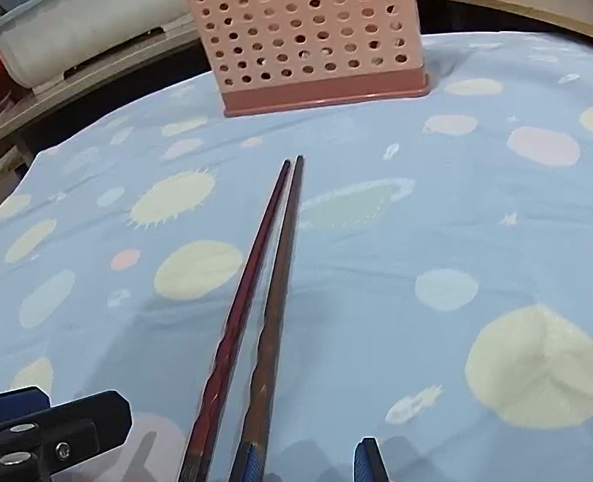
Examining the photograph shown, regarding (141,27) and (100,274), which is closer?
(100,274)

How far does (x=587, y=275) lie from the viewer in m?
0.160

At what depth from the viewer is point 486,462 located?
0.112 meters

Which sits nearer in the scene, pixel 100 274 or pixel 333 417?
pixel 333 417

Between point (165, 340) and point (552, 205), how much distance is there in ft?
0.649

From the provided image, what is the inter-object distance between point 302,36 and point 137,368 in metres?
0.291

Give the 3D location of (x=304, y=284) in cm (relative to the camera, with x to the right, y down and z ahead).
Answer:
(0.3, 1.9, 19.5)

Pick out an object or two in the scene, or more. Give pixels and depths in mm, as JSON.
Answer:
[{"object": "holder", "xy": [314, 26], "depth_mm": 336}]

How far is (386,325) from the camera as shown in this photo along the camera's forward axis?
0.541 feet

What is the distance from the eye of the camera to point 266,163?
304mm

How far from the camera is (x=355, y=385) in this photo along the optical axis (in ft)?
0.482

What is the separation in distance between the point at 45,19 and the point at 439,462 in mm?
850

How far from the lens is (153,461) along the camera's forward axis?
0.141 m

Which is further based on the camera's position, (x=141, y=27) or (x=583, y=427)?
(x=141, y=27)

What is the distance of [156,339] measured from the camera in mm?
192

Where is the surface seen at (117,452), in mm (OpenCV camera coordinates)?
(-69, 77, 147)

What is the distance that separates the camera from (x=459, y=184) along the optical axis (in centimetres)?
23.1

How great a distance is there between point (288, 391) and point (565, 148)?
0.739 feet
